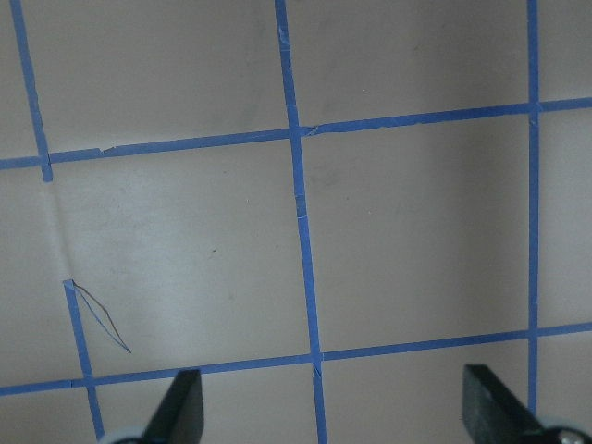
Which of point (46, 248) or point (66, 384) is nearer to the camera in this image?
point (46, 248)

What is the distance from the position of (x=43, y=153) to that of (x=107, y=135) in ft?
0.22

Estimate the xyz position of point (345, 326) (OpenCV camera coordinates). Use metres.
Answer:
(0.047, 0.115, 0.461)

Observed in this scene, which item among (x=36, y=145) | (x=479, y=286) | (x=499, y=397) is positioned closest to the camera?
(x=499, y=397)

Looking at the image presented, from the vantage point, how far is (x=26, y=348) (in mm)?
452

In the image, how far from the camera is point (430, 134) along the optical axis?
0.43m

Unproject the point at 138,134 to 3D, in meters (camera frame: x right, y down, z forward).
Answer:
(-0.159, -0.082, 0.416)

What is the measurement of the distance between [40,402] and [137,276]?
18.4 cm

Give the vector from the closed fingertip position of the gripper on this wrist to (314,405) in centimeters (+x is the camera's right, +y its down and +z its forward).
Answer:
(0.4, 14.8, 31.7)

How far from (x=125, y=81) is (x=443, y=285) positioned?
0.38 meters

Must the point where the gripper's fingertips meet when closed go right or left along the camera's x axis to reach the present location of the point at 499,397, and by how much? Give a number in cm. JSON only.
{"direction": "right", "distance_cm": 4.6}

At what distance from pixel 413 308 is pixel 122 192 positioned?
0.33m

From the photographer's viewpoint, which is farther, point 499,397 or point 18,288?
point 18,288

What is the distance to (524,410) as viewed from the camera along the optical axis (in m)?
0.11

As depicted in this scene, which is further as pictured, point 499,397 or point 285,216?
point 285,216

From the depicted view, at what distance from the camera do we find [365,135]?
1.393ft

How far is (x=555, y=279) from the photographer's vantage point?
1.508 ft

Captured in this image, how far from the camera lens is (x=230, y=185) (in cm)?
42.9

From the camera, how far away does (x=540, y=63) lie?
0.42 metres

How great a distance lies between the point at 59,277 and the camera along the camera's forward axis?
43.9 centimetres

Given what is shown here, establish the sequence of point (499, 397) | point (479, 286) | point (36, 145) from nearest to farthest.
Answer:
point (499, 397) → point (36, 145) → point (479, 286)

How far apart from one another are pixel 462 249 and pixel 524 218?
72 mm

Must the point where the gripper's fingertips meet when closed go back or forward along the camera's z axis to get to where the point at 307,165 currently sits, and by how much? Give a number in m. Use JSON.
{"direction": "forward", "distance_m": 0.268}

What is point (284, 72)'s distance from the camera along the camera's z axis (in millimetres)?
411

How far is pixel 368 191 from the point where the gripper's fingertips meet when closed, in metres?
0.29

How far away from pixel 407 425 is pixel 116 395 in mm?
326

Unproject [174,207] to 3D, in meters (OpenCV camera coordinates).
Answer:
(-0.128, -0.012, 0.431)
